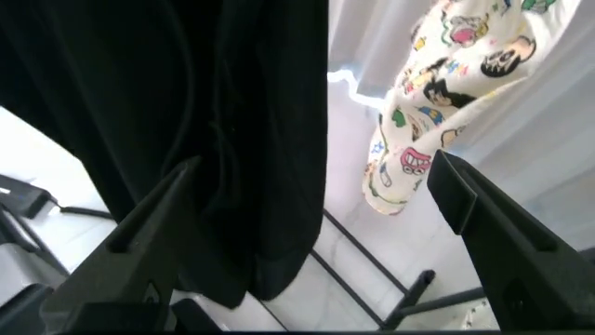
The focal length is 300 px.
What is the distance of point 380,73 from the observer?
1.316m

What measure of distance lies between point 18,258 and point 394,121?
515 millimetres

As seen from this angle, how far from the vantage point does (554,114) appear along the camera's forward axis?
88.9 centimetres

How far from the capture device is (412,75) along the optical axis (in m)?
0.450

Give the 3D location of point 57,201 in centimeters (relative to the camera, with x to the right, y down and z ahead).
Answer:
(-75.8, 11.0, 94.6)

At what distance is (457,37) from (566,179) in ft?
3.074

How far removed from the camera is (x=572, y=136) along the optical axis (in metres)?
0.895

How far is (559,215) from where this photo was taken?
1.077 m

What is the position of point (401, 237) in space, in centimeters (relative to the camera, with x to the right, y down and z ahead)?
(40.0, 26.8, 113.4)

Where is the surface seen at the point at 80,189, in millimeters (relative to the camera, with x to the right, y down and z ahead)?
(-707, 74, 979)

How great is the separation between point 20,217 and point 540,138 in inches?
64.94

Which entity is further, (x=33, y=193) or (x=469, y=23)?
(x=33, y=193)

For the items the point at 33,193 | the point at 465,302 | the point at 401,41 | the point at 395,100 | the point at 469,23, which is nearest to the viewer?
the point at 469,23

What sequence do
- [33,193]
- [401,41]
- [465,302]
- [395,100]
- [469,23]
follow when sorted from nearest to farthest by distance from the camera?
[469,23], [395,100], [465,302], [33,193], [401,41]

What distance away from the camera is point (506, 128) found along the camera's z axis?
3.370 feet

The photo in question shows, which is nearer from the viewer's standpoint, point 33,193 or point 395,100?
point 395,100

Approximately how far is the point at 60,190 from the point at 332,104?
108.0 centimetres

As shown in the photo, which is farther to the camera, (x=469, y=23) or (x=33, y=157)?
(x=33, y=157)

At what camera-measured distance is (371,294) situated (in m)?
1.017

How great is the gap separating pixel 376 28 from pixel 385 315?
1.075 metres

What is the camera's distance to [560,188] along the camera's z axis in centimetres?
101.3

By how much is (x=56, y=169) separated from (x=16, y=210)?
16.6 cm

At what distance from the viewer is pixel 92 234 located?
0.916 meters
